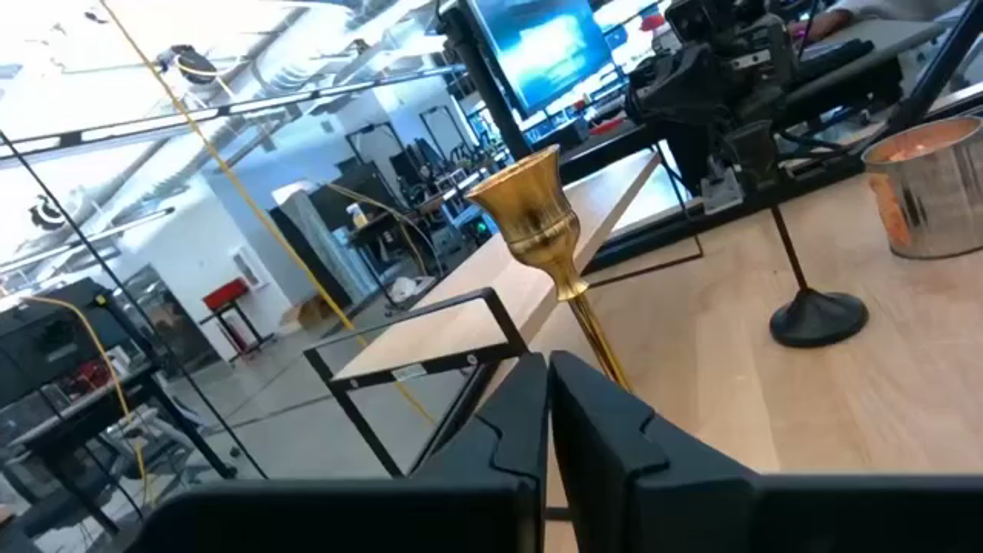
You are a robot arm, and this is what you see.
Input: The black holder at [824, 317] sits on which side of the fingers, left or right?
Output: right
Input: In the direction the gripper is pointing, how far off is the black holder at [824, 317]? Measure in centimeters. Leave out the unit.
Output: 25.5
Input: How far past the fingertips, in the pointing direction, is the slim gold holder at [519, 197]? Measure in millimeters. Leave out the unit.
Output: 51
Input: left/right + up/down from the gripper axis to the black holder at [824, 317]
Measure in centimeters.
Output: right 24.4, then down 10.1
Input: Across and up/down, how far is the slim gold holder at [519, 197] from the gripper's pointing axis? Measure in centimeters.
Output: left 0.3, then up 2.8
